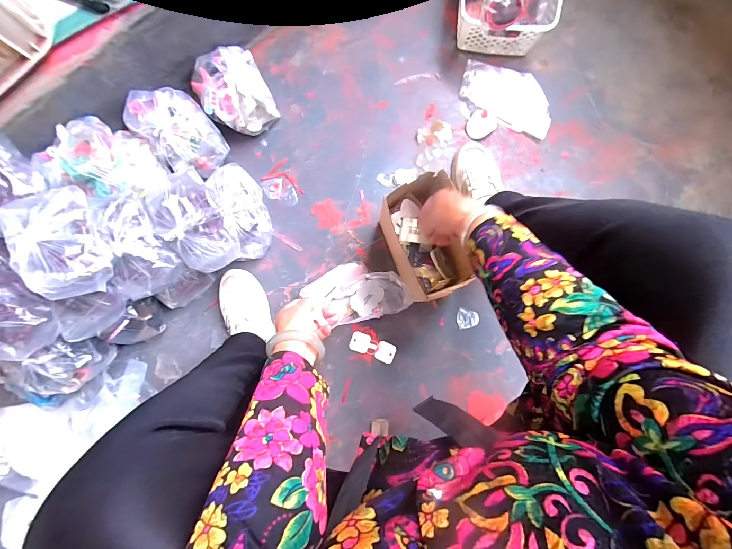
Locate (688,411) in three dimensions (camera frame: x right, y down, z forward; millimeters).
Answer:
(174, 74, 174)

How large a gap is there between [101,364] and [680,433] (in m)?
0.84

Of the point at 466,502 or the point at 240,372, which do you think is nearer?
the point at 466,502

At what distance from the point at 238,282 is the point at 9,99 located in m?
0.47

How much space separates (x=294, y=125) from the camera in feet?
2.37

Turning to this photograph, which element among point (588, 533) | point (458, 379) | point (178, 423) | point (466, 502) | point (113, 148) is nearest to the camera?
point (588, 533)

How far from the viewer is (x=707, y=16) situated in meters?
0.78

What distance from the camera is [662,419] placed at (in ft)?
0.58

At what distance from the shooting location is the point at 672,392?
0.619 ft

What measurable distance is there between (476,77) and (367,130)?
0.906ft

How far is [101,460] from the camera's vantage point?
28.5cm

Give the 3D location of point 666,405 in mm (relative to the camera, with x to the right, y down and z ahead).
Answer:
(171, 74, 183)

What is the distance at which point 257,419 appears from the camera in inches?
12.81

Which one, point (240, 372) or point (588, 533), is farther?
point (240, 372)

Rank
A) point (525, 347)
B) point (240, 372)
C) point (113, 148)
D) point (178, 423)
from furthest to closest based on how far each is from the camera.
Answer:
1. point (113, 148)
2. point (240, 372)
3. point (178, 423)
4. point (525, 347)

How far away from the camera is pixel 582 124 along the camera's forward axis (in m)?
0.72

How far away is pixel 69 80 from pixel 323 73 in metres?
0.47

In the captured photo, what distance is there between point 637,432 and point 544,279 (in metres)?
0.15

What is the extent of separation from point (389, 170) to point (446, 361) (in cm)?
44.1

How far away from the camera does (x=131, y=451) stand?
0.29 meters

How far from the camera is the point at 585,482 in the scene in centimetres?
16.7

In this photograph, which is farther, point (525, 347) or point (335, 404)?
point (335, 404)

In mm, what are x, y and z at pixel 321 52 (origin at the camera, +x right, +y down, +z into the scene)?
(-104, -514, 746)
